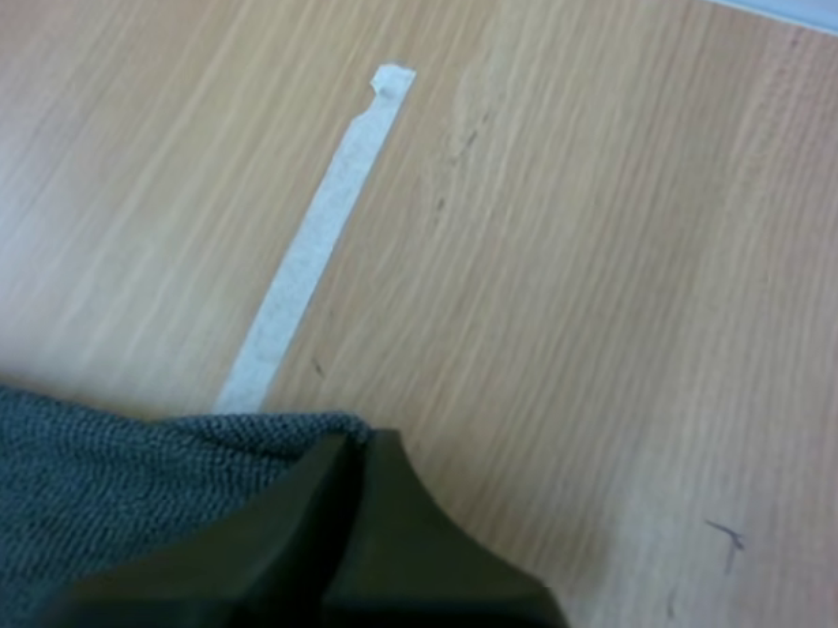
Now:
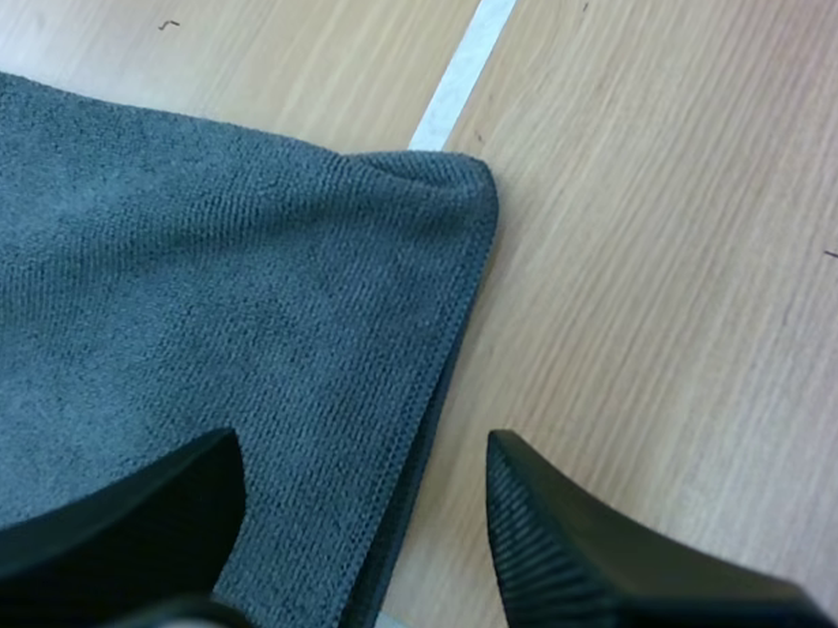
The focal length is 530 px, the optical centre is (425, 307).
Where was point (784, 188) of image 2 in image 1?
[661, 444]
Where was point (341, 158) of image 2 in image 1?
[120, 433]
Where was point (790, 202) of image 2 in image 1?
[669, 460]
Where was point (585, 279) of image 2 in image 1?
hidden
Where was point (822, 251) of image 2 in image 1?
[703, 521]
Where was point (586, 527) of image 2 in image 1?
on the gripper
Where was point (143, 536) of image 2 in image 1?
on the gripper
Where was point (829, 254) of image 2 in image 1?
[710, 524]
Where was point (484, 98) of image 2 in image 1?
[323, 314]
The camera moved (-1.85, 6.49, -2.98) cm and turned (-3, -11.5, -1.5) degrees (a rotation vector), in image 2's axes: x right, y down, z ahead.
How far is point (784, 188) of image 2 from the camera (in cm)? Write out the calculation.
Match in image 1: (661, 444)
Lens distortion: small
With the camera's turn undone = (661, 444) rotated by (3, 11.5, 1.5) degrees = (795, 437)
Shift in y = 437 − 188 = 249 px
Pixels from centre = 437 − 307 = 130 px
Depth = (focal length × move down − pixels from centre × move ahead) / shift = (530 × 6.49 − 130 × (-2.98)) / 249 = (3439.7 − (-387.4)) / 249 = 3827.1 / 249 = 15.4 cm
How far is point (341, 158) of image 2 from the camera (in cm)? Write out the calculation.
Match in image 1: (120, 433)
Lens distortion: small
With the camera's turn undone = (120, 433) rotated by (3, 11.5, 1.5) degrees = (248, 388)
Shift in y = 388 − 158 = 230 px
Pixels from centre = 388 − 307 = 81 px
Depth = (focal length × move down − pixels from centre × move ahead) / shift = (530 × 6.49 − 81 × (-2.98)) / 230 = (3439.7 − (-241.38)) / 230 = 3681.08 / 230 = 16.0 cm
